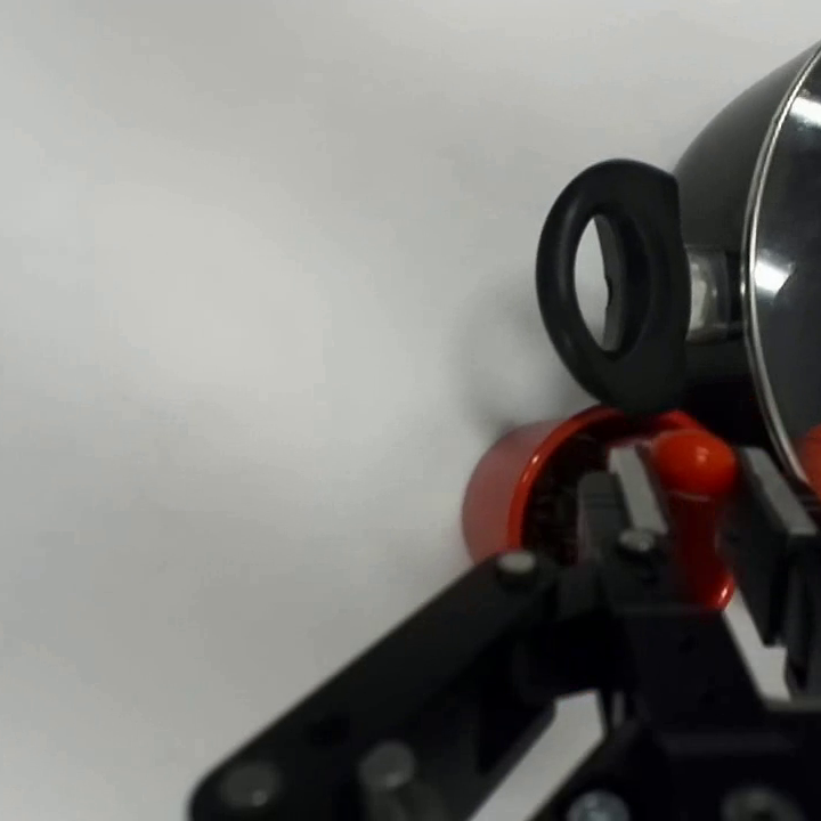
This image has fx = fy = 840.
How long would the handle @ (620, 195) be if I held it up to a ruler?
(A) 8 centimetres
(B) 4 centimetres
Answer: (A)
